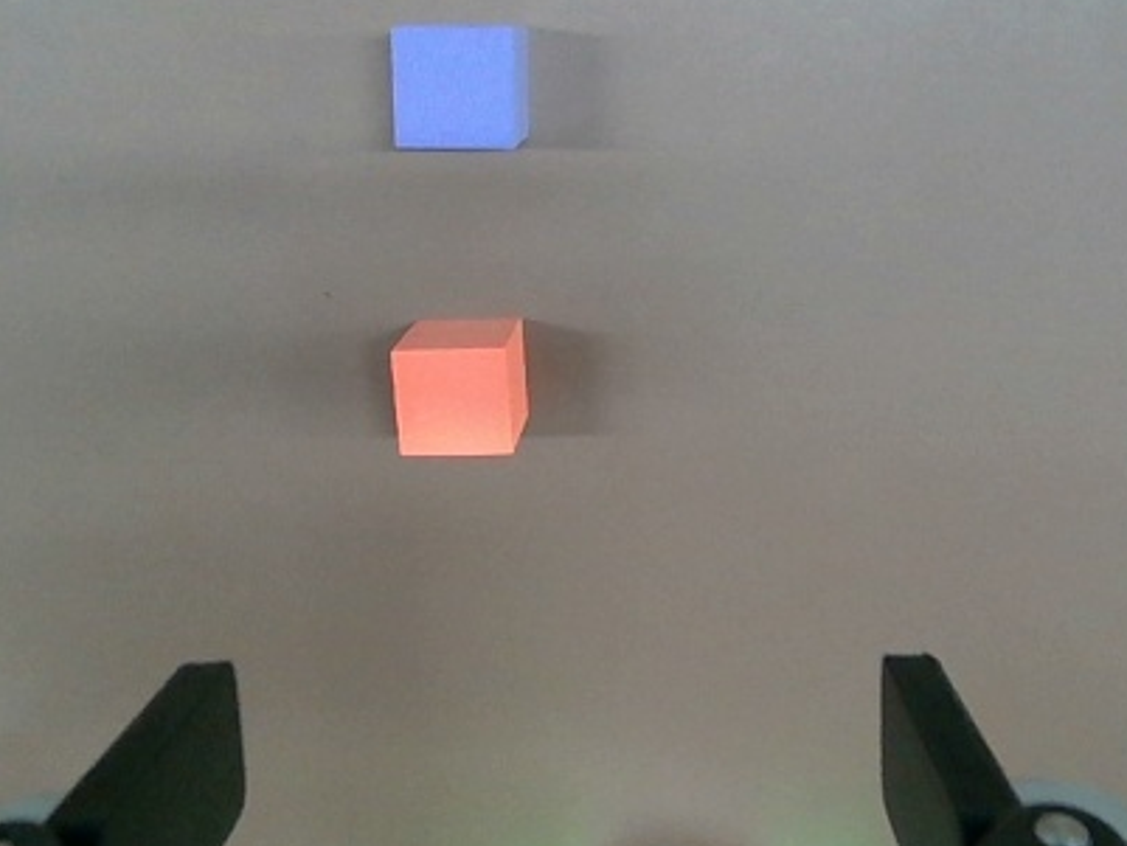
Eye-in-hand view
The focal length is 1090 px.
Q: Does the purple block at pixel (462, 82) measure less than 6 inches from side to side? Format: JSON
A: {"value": true}
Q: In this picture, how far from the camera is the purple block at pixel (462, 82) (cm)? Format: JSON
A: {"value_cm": 53.5}
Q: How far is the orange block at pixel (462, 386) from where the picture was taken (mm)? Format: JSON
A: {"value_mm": 578}
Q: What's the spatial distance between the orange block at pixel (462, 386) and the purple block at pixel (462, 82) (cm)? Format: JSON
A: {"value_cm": 15.9}
